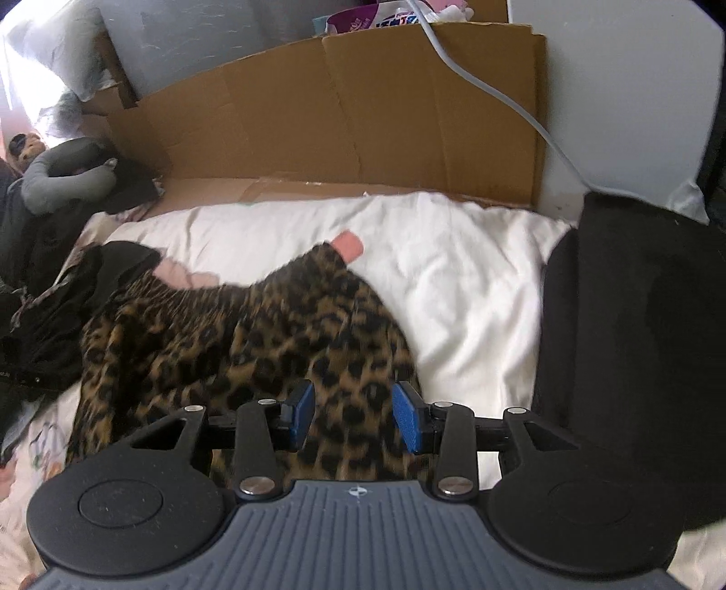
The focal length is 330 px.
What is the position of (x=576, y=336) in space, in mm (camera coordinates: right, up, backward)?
(164, -22, -216)

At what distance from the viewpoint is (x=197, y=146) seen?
56.1 centimetres

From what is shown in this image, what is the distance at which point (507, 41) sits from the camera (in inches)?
8.10

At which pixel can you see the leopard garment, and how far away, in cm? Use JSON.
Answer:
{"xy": [254, 336], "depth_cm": 28.1}

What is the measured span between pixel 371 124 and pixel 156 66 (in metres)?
0.504

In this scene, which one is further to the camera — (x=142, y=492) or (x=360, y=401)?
(x=360, y=401)

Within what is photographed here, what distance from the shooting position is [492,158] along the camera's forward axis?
0.327 metres

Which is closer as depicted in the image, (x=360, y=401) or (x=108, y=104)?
(x=360, y=401)

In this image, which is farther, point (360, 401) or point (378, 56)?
point (378, 56)

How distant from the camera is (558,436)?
71mm

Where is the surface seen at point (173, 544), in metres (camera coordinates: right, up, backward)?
(-0.029, -0.038, -0.037)

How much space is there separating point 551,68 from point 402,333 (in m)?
0.288

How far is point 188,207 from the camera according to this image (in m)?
0.565

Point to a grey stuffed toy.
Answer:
(68,177)

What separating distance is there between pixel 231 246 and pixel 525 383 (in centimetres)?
36.9

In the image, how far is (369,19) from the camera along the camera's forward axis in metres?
0.305

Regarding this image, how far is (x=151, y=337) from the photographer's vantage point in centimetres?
29.4

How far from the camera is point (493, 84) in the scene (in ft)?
0.814

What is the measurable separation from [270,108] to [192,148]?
0.870ft
